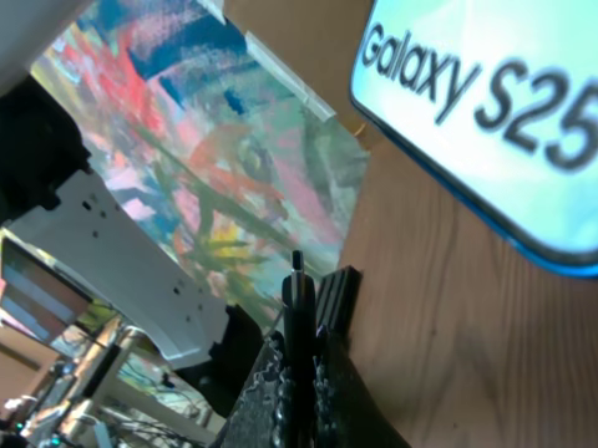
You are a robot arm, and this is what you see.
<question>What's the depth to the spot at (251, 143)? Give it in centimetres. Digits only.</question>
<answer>97.9</answer>
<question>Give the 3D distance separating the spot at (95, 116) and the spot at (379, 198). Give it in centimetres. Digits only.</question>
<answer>82.2</answer>
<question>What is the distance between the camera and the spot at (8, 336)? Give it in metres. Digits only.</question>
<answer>3.211</answer>
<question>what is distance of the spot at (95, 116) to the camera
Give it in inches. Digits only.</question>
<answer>42.1</answer>
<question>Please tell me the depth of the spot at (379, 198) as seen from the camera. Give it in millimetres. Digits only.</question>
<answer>689</answer>
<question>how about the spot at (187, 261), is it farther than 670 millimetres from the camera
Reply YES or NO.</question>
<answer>YES</answer>
